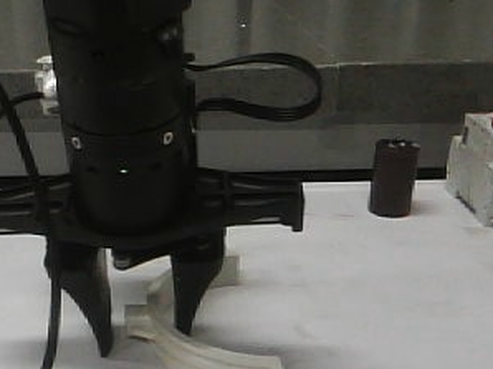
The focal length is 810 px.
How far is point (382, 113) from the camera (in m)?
0.63
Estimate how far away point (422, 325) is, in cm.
45.9
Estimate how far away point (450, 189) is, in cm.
62.4
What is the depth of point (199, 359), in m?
0.40
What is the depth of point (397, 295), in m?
0.49
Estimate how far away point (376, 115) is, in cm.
63.3
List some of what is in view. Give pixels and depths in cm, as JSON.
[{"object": "dark brown pipe coupling", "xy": [396, 161], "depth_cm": 57.4}]
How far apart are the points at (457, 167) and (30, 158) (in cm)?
33.0
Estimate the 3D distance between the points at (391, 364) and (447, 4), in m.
1.07
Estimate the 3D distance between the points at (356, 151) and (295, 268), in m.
0.18
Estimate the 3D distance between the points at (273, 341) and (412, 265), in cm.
14.0
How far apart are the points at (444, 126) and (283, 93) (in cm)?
14.0
